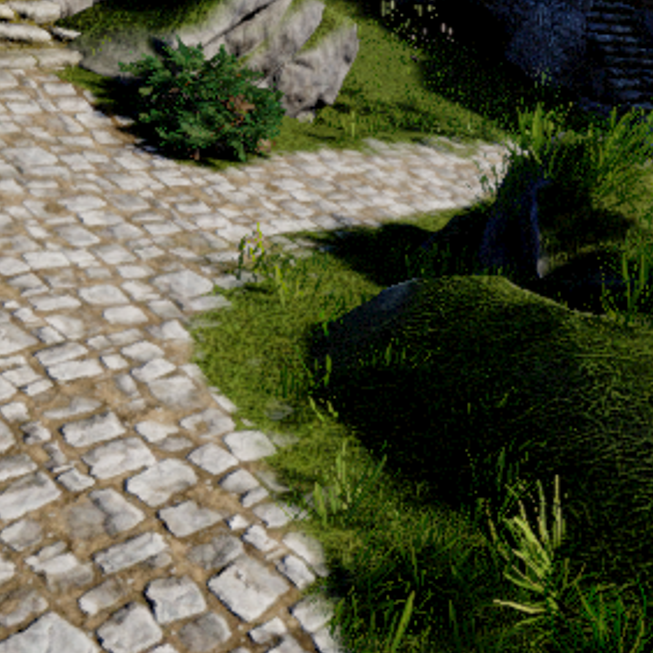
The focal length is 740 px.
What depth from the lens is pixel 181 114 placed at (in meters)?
9.56

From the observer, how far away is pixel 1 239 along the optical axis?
6.69 m

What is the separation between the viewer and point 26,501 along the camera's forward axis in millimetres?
4217

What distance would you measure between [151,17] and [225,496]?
8236mm

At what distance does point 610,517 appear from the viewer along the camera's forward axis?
437cm

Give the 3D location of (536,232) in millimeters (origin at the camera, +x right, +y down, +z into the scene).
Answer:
(2129, -904, 7497)

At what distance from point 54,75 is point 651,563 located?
29.4ft

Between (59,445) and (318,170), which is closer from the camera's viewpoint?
(59,445)

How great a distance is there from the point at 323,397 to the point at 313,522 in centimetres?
140

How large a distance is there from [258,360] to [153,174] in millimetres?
3580

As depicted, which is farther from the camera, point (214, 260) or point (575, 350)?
point (214, 260)

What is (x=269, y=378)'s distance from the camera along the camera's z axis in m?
5.94

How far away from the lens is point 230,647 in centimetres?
360

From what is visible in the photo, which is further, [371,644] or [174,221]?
[174,221]

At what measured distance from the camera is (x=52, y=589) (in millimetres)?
3737

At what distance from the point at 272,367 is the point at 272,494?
5.28 ft

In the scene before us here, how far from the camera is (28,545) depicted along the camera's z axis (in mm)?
3953

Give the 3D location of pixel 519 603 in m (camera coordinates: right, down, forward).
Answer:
(1.11, 1.59, 4.02)

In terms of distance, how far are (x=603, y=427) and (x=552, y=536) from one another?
2.76 ft

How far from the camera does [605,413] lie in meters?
4.82

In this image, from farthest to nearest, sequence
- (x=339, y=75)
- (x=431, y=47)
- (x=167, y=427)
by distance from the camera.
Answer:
1. (x=431, y=47)
2. (x=339, y=75)
3. (x=167, y=427)

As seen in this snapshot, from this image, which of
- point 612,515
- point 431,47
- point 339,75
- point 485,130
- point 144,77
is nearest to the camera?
point 612,515

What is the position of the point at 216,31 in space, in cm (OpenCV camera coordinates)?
(-145, -392, 1064)
